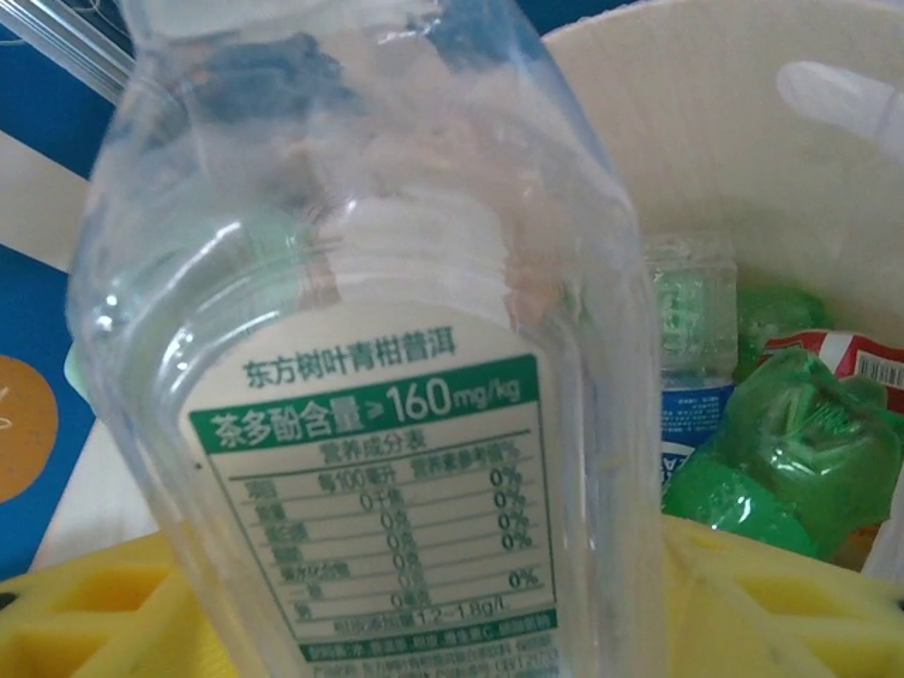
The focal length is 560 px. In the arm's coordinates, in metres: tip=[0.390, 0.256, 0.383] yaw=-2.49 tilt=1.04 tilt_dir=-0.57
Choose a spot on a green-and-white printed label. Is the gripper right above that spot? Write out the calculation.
Green-and-white printed label: at (382, 462)
Spot straight below the gripper: (457, 537)
Error right in the picture: about 0.014 m (measured in the arm's xy plane; from this camera angle, the point appears left of the landing spot)
Error up in the picture: about 0.002 m
Picture right, in the arm's axes = (cos(yaw), sin(yaw)) = (cos(-2.49), sin(-2.49)) = (-0.795, -0.606)
Picture up, in the arm's axes = (-sin(yaw), cos(yaw)) = (0.606, -0.795)
Move = error right * picture right + error up * picture up = 0.014 * (-0.795, -0.606) + 0.002 * (0.606, -0.795) = (-0.010, -0.010) m
Goal = tip + move = (0.390, 0.256) + (-0.010, -0.010) = (0.380, 0.246) m
Length of the move = sqrt((-0.010)^2 + (-0.010)^2) = 0.014 m
Lined up (within 0.02 m)? 0.014 < 0.02, so yes
